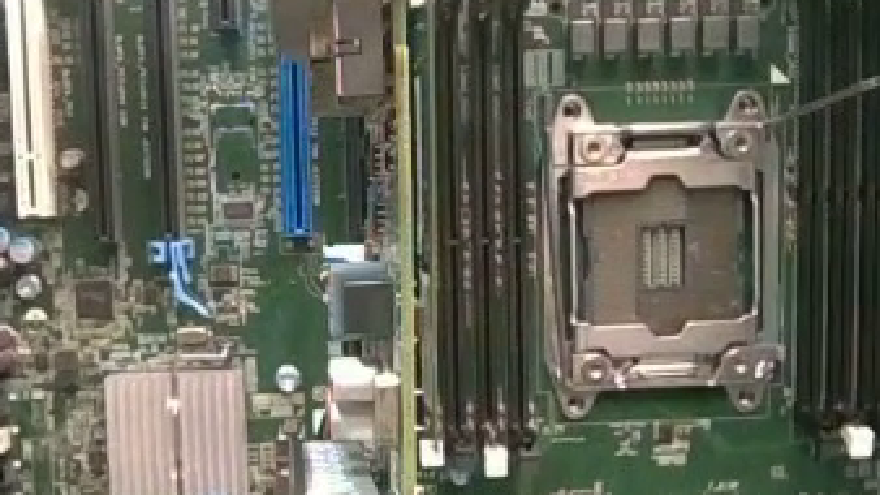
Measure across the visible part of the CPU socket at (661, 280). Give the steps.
True span ≈ 8.3 cm
Opposite edges: (659, 127), (663, 388)
Apparent span = √((663 - 659)² + (388 - 127)²) = 261 px
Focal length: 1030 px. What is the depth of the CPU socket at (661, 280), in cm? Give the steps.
Distance = focal length × true span / apparent span = 1030 × 8.3 / 261 = 32.8 cm
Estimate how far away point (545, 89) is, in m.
0.323
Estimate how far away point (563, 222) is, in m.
0.325
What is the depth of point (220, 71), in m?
0.324
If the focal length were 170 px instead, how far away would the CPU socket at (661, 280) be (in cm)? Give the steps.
Distance = focal length × true span / apparent span = 170 × 8.3 / 261 = 5.4 cm
